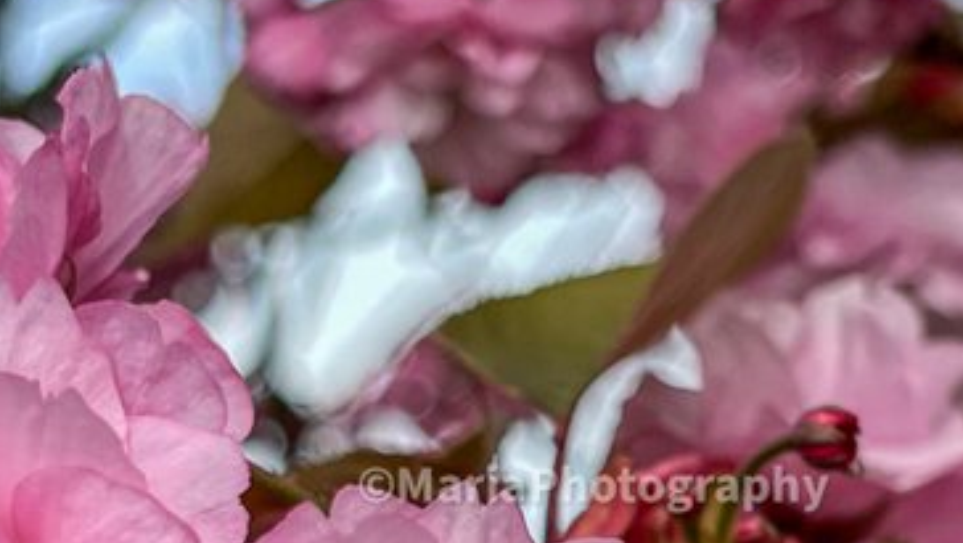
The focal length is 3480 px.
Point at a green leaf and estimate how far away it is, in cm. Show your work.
Position in the image: (633, 300)
Edges: (482, 377), (816, 157)
Span in pixels = sqrt((816 - 482)^2 + (377 - 157)^2) = 400 px
Physical span ≈ 3.4 cm
Distance = focal length * physical span / span in pixels = 3480 * 3.4 / 400 = 29.6 cm
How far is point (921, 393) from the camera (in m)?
0.30
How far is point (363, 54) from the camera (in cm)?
36.1
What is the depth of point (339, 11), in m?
0.36
